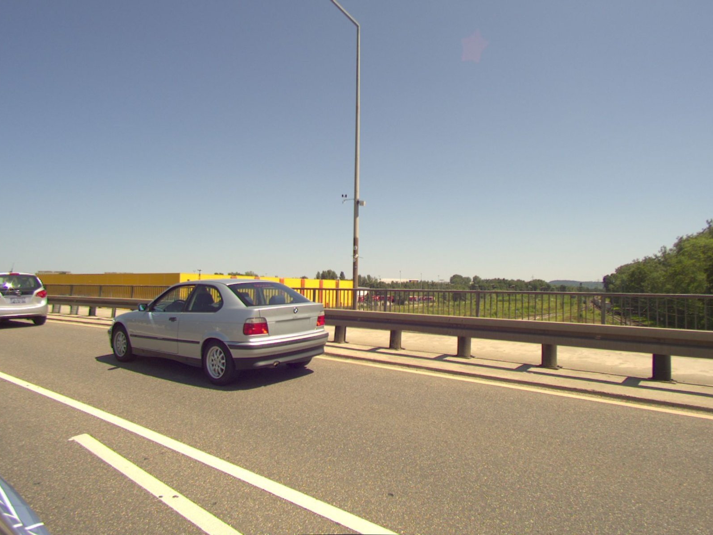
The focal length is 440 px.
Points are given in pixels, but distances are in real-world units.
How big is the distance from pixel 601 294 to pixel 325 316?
569 centimetres

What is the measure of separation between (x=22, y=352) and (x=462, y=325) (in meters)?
8.34

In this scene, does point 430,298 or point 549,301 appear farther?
point 430,298

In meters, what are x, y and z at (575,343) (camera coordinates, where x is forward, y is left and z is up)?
(5.90, -2.90, -0.98)

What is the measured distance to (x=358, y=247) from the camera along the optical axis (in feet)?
40.8

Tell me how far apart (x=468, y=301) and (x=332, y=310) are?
5.30 m

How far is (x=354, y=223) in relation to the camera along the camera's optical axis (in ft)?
40.9

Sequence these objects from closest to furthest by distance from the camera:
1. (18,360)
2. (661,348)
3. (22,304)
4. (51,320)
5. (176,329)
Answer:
(661,348)
(176,329)
(18,360)
(22,304)
(51,320)

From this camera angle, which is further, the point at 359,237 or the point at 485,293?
the point at 359,237

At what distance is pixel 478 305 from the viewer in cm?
988

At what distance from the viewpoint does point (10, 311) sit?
1173 cm

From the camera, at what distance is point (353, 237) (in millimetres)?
12401

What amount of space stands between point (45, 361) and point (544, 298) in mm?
9339

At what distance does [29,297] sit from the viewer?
39.8ft

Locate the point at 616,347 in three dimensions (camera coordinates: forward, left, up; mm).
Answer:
(5677, -3292, -986)

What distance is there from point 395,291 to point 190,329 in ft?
19.9

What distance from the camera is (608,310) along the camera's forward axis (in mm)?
8305

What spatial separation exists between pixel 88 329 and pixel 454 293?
9927mm

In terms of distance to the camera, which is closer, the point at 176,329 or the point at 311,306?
the point at 311,306

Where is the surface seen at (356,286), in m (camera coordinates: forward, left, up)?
(12.32, -0.01, -0.49)

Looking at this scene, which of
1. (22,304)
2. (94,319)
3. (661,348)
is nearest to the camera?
(661,348)

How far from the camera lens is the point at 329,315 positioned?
18.7 feet

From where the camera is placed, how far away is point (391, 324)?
7.80 metres
